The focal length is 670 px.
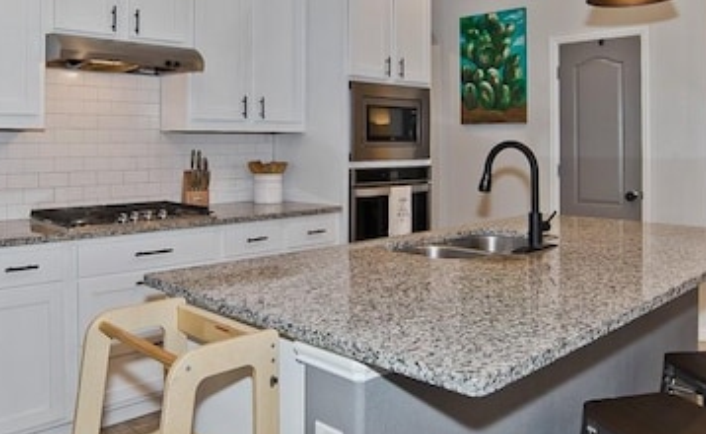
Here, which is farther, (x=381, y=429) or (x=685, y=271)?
(x=685, y=271)

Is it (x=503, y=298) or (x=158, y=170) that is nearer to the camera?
(x=503, y=298)

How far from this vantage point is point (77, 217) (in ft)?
10.6

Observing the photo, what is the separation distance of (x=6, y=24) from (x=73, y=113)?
2.25 feet

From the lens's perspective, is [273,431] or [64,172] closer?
[273,431]

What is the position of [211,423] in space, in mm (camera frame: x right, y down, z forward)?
(-399, 576, 1925)

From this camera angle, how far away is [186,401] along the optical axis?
138 cm

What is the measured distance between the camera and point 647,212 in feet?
16.1

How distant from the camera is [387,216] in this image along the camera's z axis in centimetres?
445

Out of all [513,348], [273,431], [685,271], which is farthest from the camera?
[685,271]

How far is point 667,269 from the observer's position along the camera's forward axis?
213cm

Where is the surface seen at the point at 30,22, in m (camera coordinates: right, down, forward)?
(-1.53, -0.92, 3.07)

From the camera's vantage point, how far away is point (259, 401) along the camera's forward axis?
1.54 metres

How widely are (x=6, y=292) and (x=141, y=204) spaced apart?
111 centimetres

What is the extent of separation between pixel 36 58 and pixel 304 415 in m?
2.39

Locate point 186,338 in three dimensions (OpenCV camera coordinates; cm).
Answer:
(-46, 33, 186)

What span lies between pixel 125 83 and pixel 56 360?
160cm

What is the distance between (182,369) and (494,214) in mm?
4656

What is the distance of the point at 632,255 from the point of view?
2400 mm

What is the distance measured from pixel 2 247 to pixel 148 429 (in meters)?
1.12

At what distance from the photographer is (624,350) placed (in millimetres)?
2549

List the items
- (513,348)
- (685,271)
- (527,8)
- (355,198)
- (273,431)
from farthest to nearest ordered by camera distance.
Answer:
(527,8), (355,198), (685,271), (273,431), (513,348)

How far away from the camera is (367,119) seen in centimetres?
427
